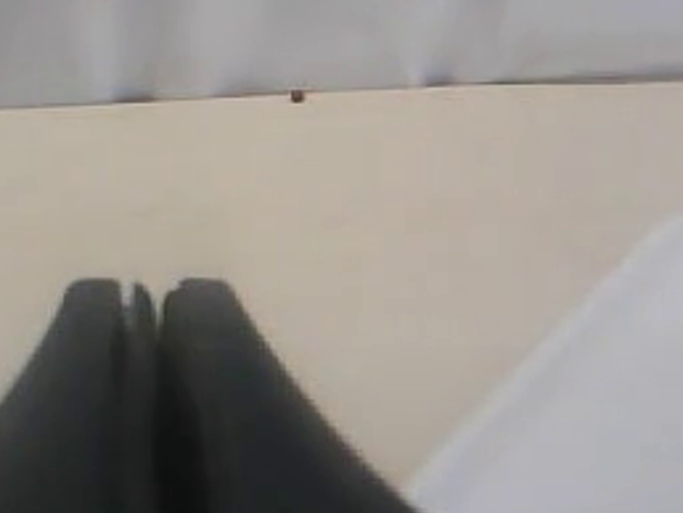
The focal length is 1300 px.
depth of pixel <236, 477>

3.3 inches

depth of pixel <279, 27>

26.7 inches

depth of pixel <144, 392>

3.9 inches

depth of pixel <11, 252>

21.9 inches

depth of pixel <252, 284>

21.2 inches

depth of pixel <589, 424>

18.4 inches

